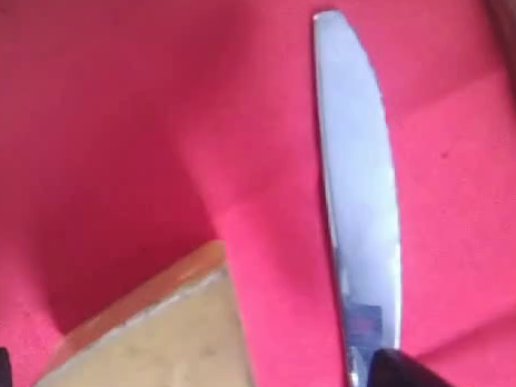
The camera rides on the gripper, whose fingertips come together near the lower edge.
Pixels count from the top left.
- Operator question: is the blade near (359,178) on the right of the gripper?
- yes
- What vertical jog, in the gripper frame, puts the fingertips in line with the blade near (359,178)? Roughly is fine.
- 4 cm up
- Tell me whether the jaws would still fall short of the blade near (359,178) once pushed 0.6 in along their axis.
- yes
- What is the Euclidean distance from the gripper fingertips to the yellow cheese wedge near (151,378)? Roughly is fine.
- 1 cm
